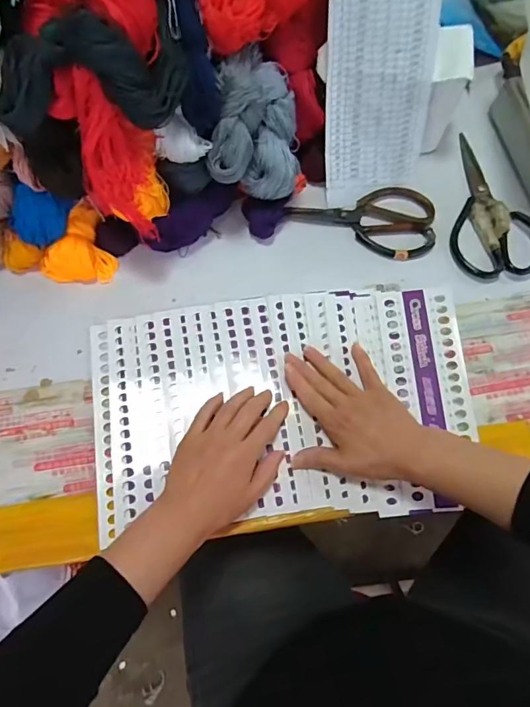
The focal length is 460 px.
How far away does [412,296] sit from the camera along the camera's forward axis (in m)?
0.53

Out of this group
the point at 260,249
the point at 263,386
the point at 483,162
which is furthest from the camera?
the point at 483,162

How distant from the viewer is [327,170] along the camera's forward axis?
573 millimetres

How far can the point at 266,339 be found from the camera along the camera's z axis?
1.724 ft

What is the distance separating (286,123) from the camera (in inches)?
20.14

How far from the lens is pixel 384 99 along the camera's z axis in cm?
54.5

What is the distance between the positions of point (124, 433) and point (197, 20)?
1.383ft

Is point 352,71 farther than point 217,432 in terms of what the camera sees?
Yes

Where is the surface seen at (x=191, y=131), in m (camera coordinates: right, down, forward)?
(-0.075, -0.226, 0.464)

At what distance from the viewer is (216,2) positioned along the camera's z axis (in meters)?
0.45

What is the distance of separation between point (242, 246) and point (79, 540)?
0.38 m

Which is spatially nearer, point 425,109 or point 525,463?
point 525,463

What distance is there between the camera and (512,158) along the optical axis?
1.998ft

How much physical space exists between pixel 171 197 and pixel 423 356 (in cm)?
33.2

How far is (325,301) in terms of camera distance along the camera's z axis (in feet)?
1.78

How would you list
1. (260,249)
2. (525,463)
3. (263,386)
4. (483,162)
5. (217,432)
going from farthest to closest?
(483,162) > (260,249) > (263,386) > (217,432) > (525,463)

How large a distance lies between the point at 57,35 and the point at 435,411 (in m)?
0.49

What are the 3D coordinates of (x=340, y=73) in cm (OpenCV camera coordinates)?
(8.8, -32.7, 53.1)

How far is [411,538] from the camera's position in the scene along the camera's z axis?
1.06 metres

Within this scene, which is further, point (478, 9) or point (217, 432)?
point (478, 9)

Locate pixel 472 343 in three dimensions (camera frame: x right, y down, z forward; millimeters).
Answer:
(239, -12, 526)

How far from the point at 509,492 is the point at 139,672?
3.131 feet

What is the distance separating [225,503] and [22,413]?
257 mm
